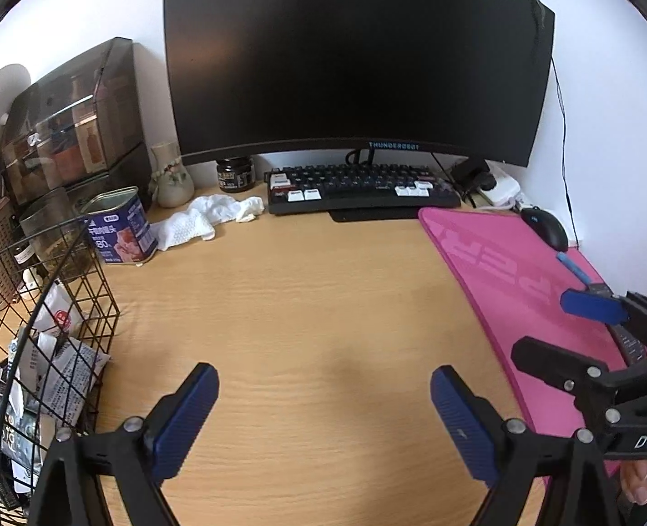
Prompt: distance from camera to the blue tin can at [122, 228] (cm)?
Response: around 26.7 centimetres

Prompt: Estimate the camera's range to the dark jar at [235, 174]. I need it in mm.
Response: around 427 millimetres

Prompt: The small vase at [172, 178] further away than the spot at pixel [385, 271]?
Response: yes

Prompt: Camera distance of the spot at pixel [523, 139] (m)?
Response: around 0.348 metres

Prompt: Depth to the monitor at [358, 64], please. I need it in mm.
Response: around 264 millimetres

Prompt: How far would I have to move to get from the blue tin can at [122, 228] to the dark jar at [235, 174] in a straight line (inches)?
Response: around 8.3 inches

